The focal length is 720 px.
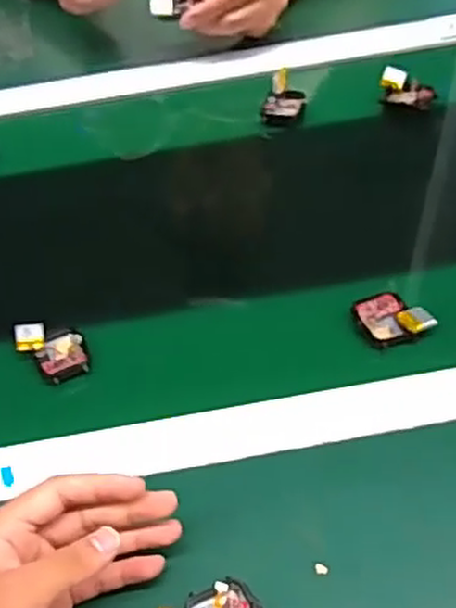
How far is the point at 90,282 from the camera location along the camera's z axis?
4.020 ft

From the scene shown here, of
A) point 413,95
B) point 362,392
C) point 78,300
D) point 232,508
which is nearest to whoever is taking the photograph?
point 232,508

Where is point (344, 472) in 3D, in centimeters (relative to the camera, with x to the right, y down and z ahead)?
(7.2, 10.4, 43.8)

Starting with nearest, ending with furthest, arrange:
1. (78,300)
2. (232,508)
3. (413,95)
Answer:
(232,508)
(413,95)
(78,300)

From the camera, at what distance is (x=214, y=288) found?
48.45 inches

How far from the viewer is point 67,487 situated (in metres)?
0.356

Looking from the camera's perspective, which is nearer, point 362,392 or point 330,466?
point 330,466

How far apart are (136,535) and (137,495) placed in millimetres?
33

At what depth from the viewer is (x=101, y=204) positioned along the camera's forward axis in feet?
3.889

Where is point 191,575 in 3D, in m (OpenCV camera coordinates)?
(-0.021, 0.154, 0.389)

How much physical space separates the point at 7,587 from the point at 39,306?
93.0cm

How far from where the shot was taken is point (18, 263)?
119.1 centimetres

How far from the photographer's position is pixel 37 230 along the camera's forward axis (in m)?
1.186

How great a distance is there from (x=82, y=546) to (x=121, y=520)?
0.037m

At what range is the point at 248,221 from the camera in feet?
3.959

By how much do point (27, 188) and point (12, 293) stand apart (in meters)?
0.167

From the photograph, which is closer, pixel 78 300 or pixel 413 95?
pixel 413 95

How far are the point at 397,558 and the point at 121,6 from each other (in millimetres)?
685

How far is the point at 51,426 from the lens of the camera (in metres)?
0.490

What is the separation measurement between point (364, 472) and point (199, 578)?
0.122 metres

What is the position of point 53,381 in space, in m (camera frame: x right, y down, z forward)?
(-0.122, 0.055, 0.500)

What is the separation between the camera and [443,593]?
14.80 inches

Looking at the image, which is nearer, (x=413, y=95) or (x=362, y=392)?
(x=362, y=392)
